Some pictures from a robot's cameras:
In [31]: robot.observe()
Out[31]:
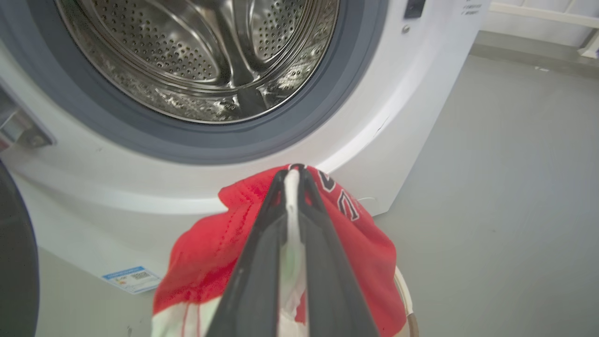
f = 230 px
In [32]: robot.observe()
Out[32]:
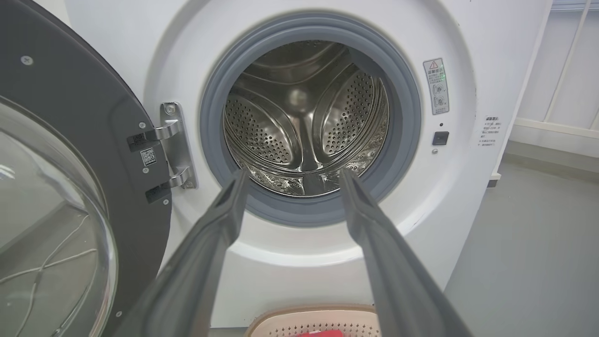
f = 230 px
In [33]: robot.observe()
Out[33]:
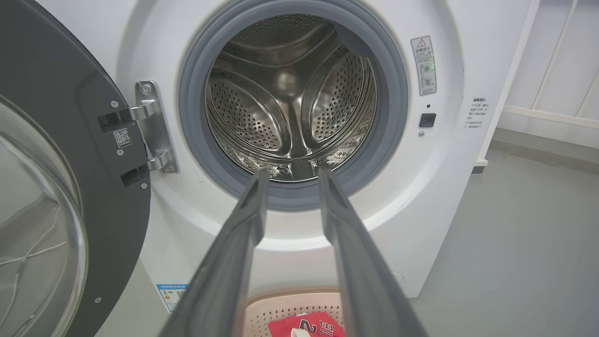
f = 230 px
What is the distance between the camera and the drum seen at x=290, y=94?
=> 28.1 inches
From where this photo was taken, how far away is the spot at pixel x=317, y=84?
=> 27.9 inches
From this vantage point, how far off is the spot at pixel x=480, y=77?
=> 12.5 inches
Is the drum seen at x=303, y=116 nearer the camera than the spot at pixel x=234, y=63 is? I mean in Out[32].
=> no
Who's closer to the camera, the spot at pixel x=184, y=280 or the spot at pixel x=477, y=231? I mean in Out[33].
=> the spot at pixel x=184, y=280
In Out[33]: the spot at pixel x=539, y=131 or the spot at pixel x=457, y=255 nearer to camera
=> the spot at pixel x=457, y=255
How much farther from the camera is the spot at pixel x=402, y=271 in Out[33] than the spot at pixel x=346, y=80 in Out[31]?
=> 8.7 inches
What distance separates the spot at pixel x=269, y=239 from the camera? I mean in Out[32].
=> 17.5 inches
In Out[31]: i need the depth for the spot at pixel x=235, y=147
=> 12.3 inches
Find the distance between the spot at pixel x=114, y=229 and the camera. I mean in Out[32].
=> 10.6 inches
